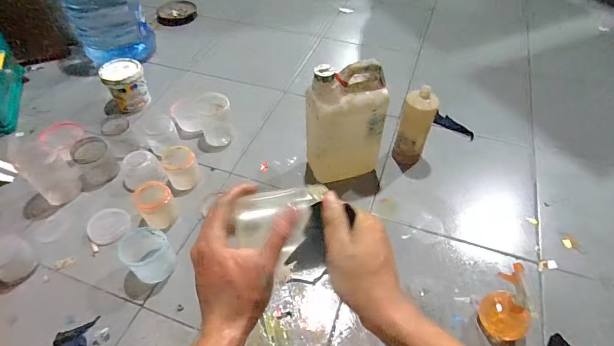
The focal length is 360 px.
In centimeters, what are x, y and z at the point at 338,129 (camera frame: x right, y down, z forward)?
(7.3, -10.1, 83.7)

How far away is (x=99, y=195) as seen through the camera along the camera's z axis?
966 mm

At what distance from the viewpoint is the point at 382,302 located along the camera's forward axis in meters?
0.31

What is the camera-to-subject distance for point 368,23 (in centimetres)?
155.1

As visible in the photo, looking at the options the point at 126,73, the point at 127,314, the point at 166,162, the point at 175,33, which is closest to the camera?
the point at 127,314

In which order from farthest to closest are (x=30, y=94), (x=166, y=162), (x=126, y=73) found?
(x=30, y=94)
(x=126, y=73)
(x=166, y=162)

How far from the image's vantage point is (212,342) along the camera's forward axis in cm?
30.2

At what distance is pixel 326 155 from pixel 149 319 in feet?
1.77

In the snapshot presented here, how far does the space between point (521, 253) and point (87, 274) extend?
1011 millimetres

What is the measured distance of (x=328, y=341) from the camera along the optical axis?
723mm

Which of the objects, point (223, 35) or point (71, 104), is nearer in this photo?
point (71, 104)

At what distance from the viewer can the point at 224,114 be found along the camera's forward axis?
3.493 feet

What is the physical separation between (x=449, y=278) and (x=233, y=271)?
2.069ft

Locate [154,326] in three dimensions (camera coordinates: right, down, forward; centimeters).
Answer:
(-32.8, 33.0, 77.1)

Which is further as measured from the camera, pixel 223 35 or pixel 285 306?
pixel 223 35

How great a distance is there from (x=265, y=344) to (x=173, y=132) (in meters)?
0.66

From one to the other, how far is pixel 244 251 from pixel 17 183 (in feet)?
3.19

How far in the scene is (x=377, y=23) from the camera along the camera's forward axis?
1527mm

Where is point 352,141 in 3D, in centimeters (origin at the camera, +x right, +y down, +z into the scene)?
(11.1, -7.6, 87.7)

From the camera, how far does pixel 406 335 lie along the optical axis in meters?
0.30

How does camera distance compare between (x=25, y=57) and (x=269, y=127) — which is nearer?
(x=269, y=127)

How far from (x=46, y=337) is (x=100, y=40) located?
1058 millimetres

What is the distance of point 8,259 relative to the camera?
0.81 m
